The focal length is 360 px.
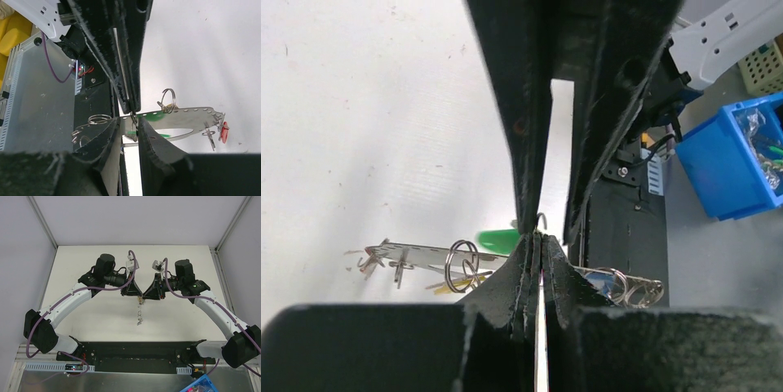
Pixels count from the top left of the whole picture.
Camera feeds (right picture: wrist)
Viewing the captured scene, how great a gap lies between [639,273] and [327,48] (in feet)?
1.525

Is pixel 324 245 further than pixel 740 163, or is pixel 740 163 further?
pixel 740 163

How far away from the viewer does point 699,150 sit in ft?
1.691

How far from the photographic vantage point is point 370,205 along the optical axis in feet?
1.221

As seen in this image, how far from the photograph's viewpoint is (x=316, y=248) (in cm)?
34.2

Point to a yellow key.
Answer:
(443, 287)

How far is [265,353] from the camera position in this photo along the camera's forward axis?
0.032 m

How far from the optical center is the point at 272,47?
391 mm

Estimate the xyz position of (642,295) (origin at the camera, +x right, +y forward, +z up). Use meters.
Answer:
(0.156, 0.444, -0.128)

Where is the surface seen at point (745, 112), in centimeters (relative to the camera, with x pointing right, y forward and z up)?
(32.1, 48.6, 12.0)

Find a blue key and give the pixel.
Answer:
(599, 282)

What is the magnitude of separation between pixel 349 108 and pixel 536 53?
1.129ft

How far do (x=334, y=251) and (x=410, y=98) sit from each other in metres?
0.192

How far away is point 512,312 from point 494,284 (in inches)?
0.85

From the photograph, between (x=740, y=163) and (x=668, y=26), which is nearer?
(x=668, y=26)

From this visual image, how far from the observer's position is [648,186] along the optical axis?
20.35 inches

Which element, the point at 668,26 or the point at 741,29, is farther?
the point at 741,29

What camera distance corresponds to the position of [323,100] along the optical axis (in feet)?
1.282

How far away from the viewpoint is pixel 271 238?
333mm
